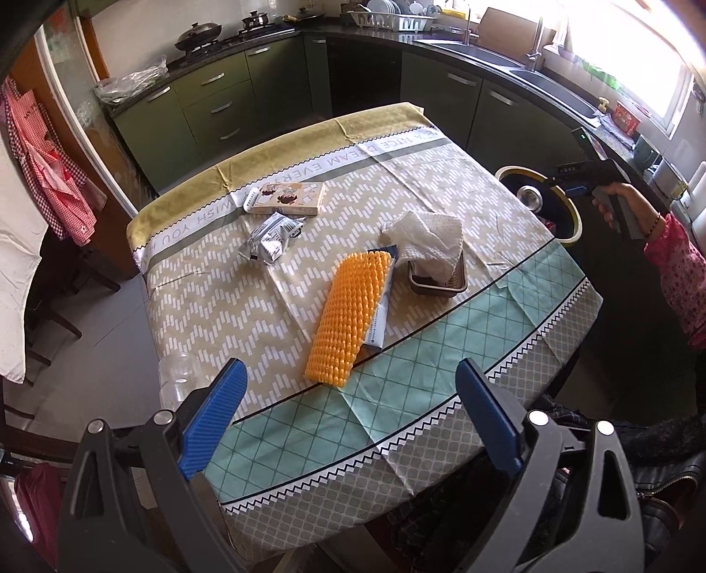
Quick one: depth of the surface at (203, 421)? 7.6cm
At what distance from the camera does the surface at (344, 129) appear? 46.4cm
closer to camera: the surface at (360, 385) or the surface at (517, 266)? The surface at (360, 385)
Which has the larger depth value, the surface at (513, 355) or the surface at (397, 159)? The surface at (397, 159)
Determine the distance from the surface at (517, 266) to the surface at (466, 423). 22.0cm
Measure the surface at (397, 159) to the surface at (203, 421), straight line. 46.7cm
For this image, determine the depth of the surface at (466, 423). 24.1cm
